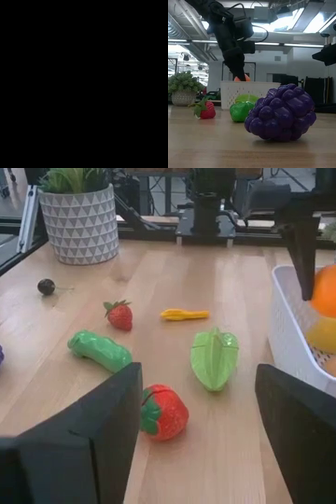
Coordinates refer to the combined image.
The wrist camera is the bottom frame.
Q1. Tell me the sideways distance I'd have to cover to line up with the tiny dark fruit at (46, 287). [cm]
A1. Around 19.9 cm to the left.

Q2. What planar move lines the claw up with the large strawberry at (162, 411), no forward motion, in cm?
A2. 1.5 cm to the left and 8.9 cm down.

Q3. distance from camera to the green star fruit at (216, 357), in cm?
A3. The depth is 30.4 cm.

Q4. Is the robot's tool lined up with the small strawberry at (119, 315), allowing 5.1 cm of error?
A4. No

Q5. How far apart sideways are the gripper tips and the green star fruit at (216, 357), and in what direction, in cm?
A5. Approximately 3.7 cm to the right.

